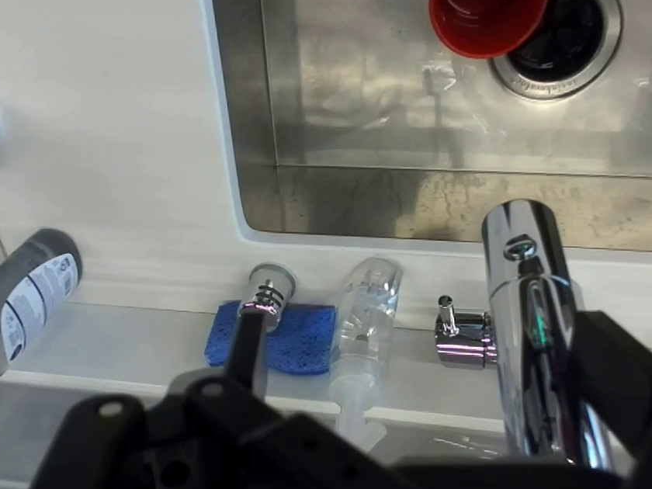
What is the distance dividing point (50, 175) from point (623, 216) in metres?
0.542

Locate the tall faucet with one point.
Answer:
[523,303]

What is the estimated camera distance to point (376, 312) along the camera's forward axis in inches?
18.92

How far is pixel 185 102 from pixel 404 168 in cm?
28.5

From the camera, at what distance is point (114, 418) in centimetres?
10.3

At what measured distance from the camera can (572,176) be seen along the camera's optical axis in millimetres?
634

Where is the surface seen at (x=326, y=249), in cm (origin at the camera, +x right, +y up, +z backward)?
(0.0, -0.5, -52.4)

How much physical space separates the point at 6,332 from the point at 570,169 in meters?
0.580

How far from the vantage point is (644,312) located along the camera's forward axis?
511 mm

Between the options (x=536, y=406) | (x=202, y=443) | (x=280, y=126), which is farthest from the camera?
(x=280, y=126)

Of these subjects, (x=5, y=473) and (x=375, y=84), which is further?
(x=375, y=84)

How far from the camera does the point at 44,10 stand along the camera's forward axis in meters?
0.434

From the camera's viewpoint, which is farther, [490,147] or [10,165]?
[490,147]

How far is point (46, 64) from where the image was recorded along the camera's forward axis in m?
0.458

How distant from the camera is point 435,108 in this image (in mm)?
616

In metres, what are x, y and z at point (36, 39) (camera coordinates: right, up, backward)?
(-0.227, 0.161, -0.448)

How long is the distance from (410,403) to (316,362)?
0.291ft

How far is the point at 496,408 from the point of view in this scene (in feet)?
1.550
